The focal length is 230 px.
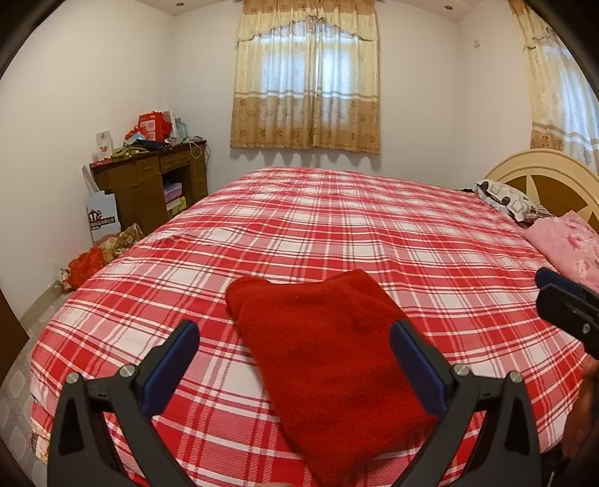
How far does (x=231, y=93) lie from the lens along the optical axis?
1881 millimetres

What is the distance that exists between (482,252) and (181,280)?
2.493 ft

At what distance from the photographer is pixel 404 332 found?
3.48 inches

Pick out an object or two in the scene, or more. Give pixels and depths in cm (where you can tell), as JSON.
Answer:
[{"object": "cluttered brown desk", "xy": [149, 180], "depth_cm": 143.0}, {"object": "patterned pillow", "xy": [505, 198]}, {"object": "bed", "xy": [337, 224], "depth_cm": 61.5}, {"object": "pink floral quilt", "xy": [569, 244]}, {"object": "red knitted garment", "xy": [330, 355], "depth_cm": 21.2}]

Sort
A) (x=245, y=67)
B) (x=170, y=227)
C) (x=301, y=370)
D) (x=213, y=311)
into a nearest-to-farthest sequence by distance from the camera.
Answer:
(x=301, y=370) < (x=213, y=311) < (x=170, y=227) < (x=245, y=67)

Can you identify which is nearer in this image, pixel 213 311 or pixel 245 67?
pixel 213 311

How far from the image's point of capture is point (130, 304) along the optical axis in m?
0.29

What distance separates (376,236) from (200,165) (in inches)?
85.59

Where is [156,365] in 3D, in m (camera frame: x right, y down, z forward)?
(-0.052, 0.042, 0.068)

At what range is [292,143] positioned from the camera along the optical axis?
6.707 feet

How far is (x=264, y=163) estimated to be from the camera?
223.8 cm

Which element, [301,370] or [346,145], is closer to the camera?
[301,370]

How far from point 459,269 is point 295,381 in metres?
0.47

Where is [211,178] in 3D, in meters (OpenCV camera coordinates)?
(-0.922, -0.877, 2.382)

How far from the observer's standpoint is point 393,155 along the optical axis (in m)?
1.99

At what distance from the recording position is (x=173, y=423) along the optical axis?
0.16m

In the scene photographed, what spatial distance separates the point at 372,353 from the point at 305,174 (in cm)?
114.3

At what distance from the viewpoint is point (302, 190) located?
90.6 cm
